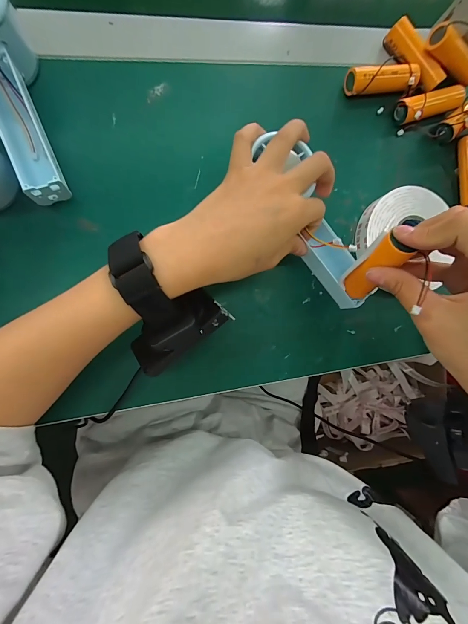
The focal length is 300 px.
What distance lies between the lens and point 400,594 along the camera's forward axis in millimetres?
173

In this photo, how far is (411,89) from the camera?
0.297 metres

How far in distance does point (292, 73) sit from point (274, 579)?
405mm

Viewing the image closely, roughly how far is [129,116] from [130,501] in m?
0.321

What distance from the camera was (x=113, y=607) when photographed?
158 mm

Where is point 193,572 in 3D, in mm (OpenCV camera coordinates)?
(-21, 134, 156)

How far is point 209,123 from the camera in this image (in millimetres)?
281

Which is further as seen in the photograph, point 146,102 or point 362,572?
point 146,102

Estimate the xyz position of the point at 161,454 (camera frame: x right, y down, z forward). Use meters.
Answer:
(-0.069, 0.137, 0.291)

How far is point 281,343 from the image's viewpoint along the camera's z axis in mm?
283

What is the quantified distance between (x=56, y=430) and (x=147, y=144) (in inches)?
14.85

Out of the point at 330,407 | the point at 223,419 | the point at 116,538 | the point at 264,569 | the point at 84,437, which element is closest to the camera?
the point at 264,569

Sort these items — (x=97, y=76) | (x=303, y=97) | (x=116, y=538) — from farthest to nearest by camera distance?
(x=303, y=97) → (x=97, y=76) → (x=116, y=538)

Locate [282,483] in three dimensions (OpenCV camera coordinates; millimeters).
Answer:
(40, 141, 249)

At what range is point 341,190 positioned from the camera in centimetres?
30.0

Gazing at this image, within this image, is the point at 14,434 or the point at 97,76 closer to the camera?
the point at 14,434

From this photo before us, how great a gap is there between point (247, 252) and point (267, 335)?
108mm

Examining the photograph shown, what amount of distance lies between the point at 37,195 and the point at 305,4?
2.129 ft

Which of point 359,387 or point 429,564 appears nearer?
point 429,564

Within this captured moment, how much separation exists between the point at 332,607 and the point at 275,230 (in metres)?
0.222

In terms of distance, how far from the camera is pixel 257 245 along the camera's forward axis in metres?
0.193

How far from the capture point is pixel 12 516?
18.0cm

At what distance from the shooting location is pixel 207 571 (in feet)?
0.521
